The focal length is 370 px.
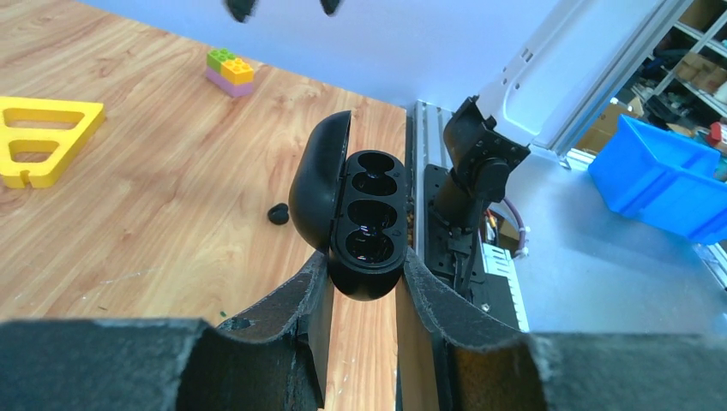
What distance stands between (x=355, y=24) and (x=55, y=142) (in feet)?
1.490

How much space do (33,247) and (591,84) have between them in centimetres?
78.3

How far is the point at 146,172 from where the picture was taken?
15.26 inches

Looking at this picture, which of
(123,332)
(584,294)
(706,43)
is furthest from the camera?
(706,43)

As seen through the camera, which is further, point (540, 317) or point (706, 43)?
point (706, 43)

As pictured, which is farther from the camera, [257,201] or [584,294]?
[584,294]

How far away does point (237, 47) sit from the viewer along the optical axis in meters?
0.653

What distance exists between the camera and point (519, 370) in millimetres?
39

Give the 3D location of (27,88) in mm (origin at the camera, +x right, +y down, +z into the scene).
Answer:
(-394, -138, 421)

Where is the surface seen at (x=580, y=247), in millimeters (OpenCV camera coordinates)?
(302, 56, 528)

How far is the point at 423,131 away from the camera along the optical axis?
2.078ft

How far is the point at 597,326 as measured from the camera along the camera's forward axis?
16.82 inches

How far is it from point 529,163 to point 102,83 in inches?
26.13

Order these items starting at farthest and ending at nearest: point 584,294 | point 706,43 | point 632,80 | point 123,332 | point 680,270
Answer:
point 632,80 > point 706,43 > point 680,270 > point 584,294 > point 123,332

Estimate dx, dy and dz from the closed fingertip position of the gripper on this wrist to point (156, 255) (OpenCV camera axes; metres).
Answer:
(-0.187, 0.024, 0.176)

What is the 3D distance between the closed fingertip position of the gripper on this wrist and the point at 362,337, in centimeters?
20.6

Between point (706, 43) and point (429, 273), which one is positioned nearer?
point (429, 273)

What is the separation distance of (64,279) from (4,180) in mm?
120

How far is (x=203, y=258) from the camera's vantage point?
33.8 cm

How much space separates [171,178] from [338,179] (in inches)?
13.40

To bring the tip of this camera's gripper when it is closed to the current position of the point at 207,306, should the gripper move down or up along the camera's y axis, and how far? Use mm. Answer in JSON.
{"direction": "down", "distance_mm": 64}

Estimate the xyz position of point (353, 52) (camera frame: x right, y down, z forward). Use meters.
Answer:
(-0.029, -0.275, 0.650)

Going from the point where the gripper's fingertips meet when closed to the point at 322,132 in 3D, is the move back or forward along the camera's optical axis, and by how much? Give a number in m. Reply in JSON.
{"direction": "back", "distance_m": 0.023}

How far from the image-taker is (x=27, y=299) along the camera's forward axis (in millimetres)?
271

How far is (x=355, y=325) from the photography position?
1.105 ft

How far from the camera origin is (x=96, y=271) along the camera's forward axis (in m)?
0.300

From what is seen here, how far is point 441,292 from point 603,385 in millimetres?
66
